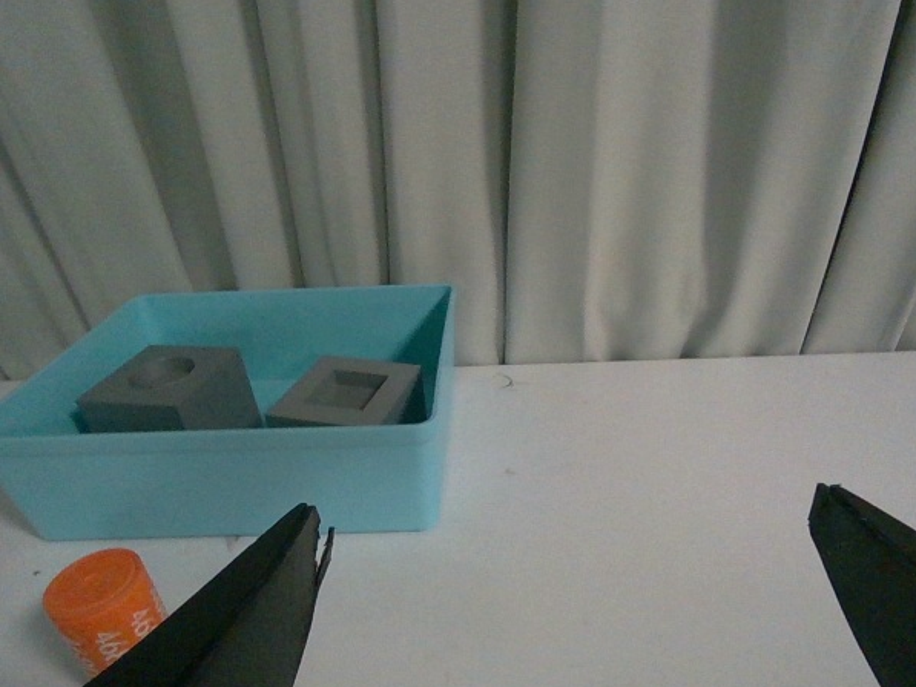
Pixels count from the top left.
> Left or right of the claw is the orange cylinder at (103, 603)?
My answer: left.
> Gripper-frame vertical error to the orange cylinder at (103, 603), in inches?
The gripper should go 7.3 inches down.
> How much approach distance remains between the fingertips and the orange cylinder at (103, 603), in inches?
Approximately 5.1 inches.
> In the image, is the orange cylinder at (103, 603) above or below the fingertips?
In the image, the orange cylinder at (103, 603) is below the fingertips.
